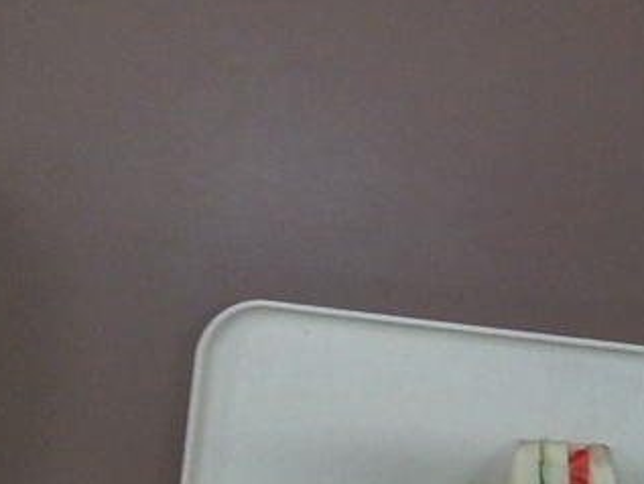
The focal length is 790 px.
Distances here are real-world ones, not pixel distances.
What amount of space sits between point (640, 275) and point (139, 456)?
0.931 ft

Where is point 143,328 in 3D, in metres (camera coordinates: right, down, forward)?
(-0.096, 0.047, 0.431)

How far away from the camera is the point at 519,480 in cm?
39.1

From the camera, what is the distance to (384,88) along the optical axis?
1.399 ft

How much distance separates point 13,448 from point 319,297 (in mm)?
186

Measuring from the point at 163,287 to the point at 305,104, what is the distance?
0.410 feet

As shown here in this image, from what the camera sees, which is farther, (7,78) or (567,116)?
(7,78)

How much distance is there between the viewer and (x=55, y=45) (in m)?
0.449

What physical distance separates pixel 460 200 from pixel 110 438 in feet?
0.745

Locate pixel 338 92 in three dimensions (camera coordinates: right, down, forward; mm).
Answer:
(9, -80, 429)

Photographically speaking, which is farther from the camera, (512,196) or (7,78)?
(7,78)

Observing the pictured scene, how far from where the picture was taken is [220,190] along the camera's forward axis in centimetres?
43.2

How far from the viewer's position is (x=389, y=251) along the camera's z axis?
0.419 meters

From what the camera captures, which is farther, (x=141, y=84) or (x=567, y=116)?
(x=141, y=84)

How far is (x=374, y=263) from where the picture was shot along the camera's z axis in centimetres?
41.9

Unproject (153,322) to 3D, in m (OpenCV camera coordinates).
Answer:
(-0.090, 0.044, 0.430)

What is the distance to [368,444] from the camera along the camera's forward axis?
0.409 metres

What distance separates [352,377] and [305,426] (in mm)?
36

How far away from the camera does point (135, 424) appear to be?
427 millimetres

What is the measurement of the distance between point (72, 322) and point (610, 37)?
1.073ft

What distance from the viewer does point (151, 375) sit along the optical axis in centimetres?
42.8
